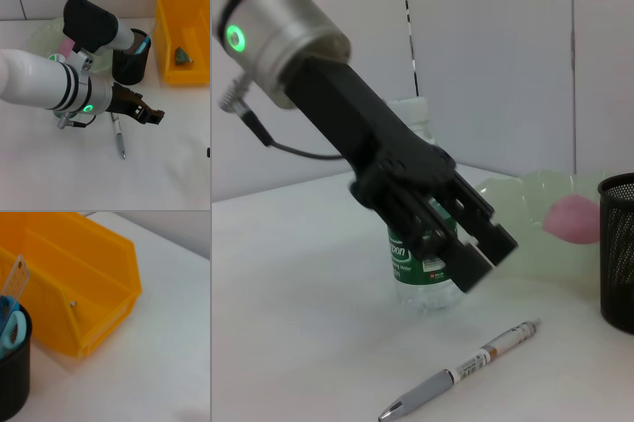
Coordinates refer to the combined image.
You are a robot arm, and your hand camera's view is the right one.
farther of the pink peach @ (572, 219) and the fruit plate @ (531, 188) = the fruit plate
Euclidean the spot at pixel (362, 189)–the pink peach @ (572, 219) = 0.271 meters
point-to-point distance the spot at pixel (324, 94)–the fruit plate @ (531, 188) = 0.338 meters
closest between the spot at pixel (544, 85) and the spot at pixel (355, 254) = the spot at pixel (355, 254)
